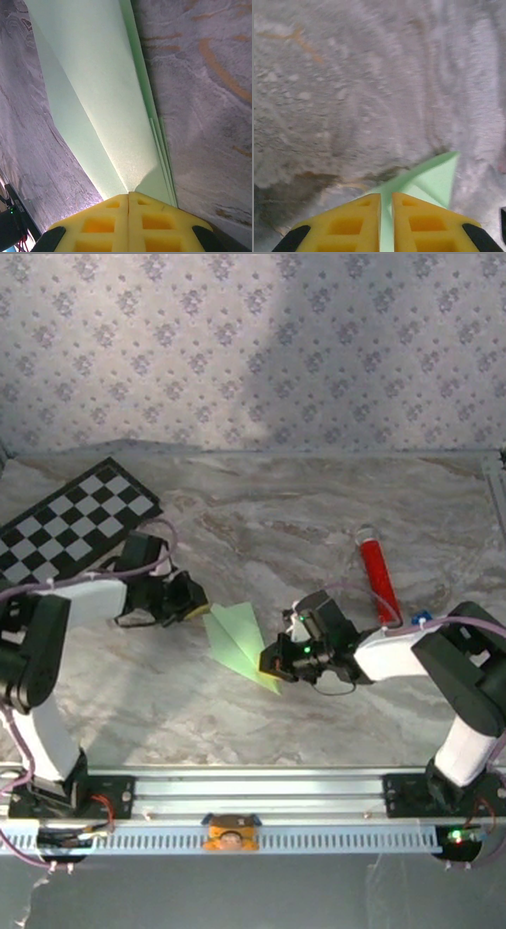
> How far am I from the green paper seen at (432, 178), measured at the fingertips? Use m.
0.059 metres
